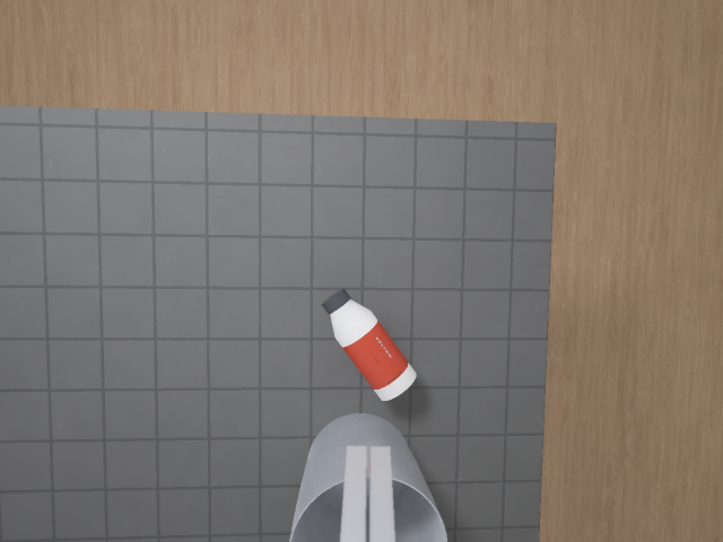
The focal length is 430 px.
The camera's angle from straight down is 5 degrees.
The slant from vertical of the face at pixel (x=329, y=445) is 3 degrees.
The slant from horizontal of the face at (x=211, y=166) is 0 degrees.
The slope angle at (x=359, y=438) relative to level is 87 degrees.
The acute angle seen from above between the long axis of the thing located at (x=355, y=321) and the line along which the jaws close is 54 degrees.
